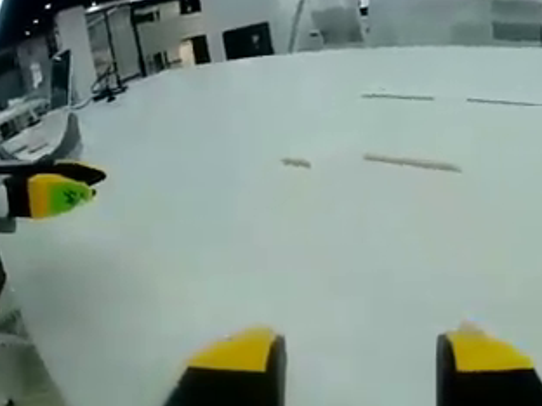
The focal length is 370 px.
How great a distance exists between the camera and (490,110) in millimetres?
404

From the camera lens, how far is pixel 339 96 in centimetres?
59.0

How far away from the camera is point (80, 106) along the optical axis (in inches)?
52.34

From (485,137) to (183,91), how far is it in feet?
2.839

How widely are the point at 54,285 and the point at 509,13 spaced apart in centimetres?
220.5

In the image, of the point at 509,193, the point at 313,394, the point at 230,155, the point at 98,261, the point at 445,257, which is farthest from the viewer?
the point at 230,155

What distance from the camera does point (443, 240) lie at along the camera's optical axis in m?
0.222

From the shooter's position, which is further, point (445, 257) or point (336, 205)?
point (336, 205)

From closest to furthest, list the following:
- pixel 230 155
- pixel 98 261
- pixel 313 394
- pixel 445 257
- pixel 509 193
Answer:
pixel 313 394 < pixel 445 257 < pixel 509 193 < pixel 98 261 < pixel 230 155

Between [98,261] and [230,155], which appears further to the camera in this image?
[230,155]

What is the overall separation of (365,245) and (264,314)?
8.3 centimetres

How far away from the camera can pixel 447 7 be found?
102.2 cm

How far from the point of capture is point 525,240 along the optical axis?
194mm

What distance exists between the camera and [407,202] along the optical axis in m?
0.272

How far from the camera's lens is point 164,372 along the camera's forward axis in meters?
0.183

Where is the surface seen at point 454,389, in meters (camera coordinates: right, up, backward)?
(0.040, -0.046, -0.072)

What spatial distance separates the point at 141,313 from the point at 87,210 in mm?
218

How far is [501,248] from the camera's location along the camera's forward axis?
197 millimetres

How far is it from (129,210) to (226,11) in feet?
9.886

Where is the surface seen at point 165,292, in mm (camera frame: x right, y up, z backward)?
(-75, -62, -244)

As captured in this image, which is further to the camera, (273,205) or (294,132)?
(294,132)

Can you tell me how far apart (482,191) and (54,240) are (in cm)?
41.4

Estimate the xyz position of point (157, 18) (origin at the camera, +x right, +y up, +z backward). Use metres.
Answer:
(-2.092, 3.005, -5.496)
